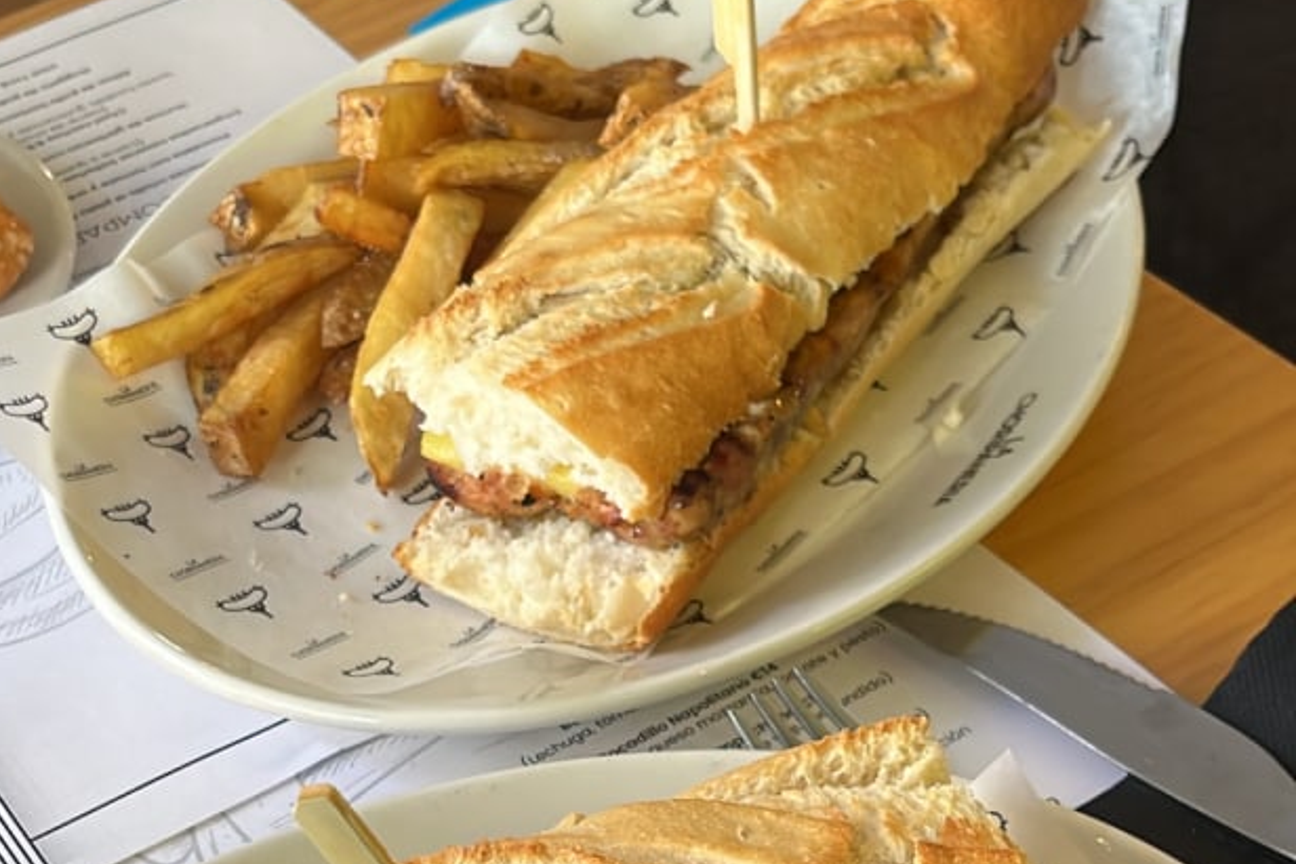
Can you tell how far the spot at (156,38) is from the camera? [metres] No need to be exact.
0.86 m
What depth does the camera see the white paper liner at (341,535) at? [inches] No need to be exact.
27 in
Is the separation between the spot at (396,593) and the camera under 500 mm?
no
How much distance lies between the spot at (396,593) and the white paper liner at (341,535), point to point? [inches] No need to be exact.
1 in
